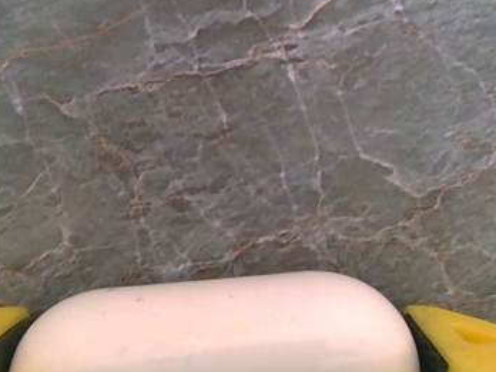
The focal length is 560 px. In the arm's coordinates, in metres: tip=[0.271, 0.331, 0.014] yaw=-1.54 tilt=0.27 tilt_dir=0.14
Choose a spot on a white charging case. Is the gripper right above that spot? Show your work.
White charging case: pixel (282, 369)
Where the gripper would land: (218, 331)
Gap right in the image ~ 0.009 m
Gap up in the image ~ 0.008 m, after correcting for the viewing angle (in raw pixels, the point is below the landing spot)
Image right, in the arm's axes = (cos(yaw), sin(yaw)) = (cos(-1.54), sin(-1.54)) = (0.031, -1.000)
Image up, in the arm's axes = (-sin(yaw), cos(yaw)) = (1.000, 0.031)
Move = gap right * image right + gap up * image up = 0.009 * (0.031, -1.000) + 0.008 * (1.000, 0.031) = (0.008, -0.009) m
Target = tip + move = (0.271, 0.331) + (0.008, -0.009) = (0.279, 0.322) m
Distance to move = sqrt(0.008**2 + (-0.009)**2) = 0.012 m
Lined up (within 0.02 m)? 0.012 < 0.02, so yes
